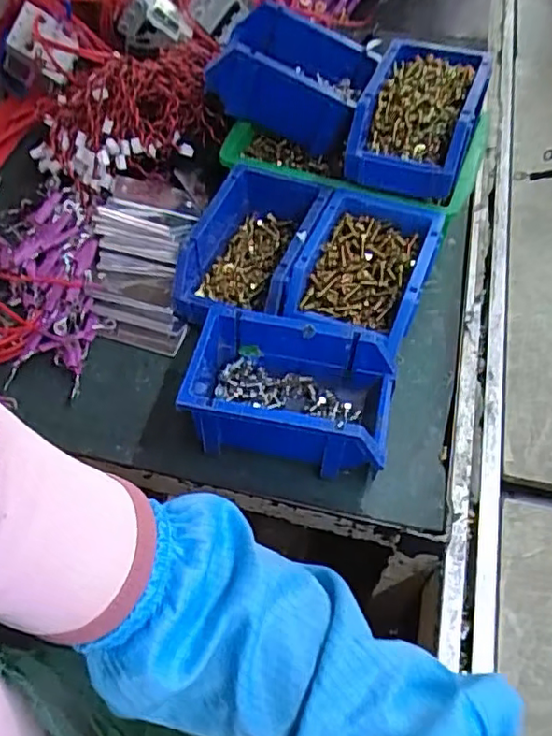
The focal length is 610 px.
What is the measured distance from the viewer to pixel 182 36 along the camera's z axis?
30.28 inches

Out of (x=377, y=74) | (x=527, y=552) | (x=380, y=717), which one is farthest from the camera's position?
(x=377, y=74)

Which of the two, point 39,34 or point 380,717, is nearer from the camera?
point 380,717

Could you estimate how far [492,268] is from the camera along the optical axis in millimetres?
693

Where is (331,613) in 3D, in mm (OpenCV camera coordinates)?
(29, 128, 310)

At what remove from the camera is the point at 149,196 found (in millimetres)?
664

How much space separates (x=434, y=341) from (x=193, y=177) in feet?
1.025

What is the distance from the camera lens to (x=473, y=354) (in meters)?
0.612

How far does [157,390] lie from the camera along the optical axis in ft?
1.773

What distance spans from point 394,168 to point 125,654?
48.4 centimetres

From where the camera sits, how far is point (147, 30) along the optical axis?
75.4 centimetres

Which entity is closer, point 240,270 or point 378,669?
point 378,669

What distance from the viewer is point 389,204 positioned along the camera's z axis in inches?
23.71

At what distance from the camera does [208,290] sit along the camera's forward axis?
58.7 cm

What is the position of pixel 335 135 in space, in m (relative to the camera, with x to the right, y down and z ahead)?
(0.063, -0.245, 0.681)

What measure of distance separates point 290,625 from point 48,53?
646mm

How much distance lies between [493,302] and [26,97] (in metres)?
0.568

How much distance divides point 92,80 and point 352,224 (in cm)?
29.9

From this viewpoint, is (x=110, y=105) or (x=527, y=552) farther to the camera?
(x=110, y=105)

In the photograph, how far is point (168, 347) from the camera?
571 mm

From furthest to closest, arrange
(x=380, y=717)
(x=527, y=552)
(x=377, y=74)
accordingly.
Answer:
(x=377, y=74) → (x=527, y=552) → (x=380, y=717)

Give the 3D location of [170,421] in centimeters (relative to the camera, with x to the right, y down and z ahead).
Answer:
(-9.0, 4.6, 51.3)

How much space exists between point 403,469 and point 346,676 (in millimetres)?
243
